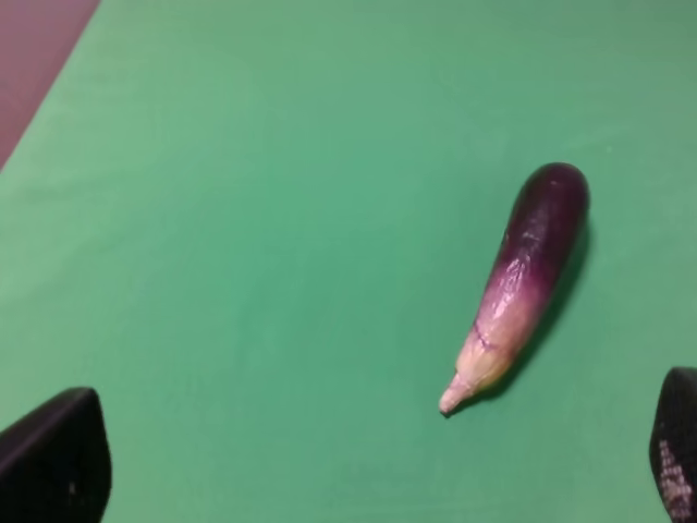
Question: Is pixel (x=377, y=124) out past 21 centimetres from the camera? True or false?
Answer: True

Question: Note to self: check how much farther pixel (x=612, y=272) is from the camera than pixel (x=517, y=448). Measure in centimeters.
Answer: 5.8

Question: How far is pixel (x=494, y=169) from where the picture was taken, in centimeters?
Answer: 43.9

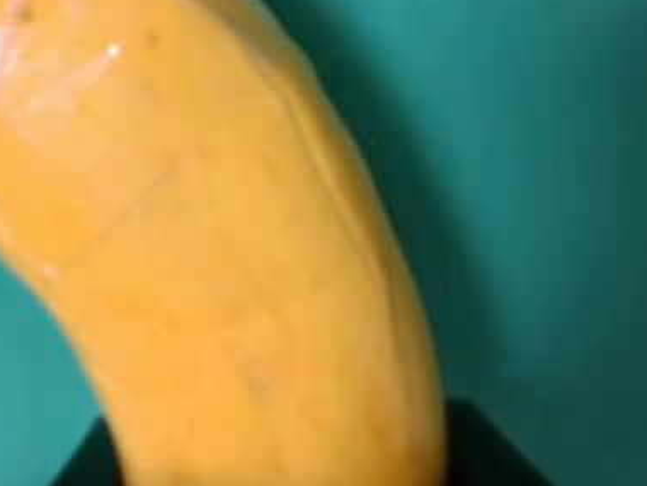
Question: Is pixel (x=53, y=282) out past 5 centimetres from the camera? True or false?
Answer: True

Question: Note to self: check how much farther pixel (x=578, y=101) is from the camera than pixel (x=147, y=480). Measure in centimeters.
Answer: 3.0

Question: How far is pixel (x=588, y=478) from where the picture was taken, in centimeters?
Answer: 13.9

